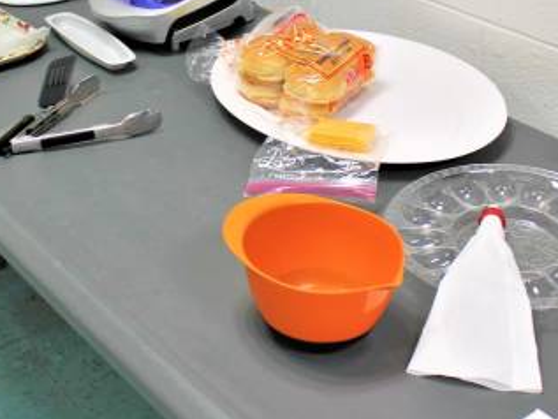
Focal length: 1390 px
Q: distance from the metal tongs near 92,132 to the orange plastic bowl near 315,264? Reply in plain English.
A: Best guess: 0.44 meters.
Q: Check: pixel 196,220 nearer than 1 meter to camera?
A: no
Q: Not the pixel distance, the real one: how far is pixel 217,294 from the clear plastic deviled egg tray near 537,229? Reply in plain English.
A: They're about 0.42 meters apart.
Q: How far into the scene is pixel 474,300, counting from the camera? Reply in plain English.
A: Close to 1.59 meters.
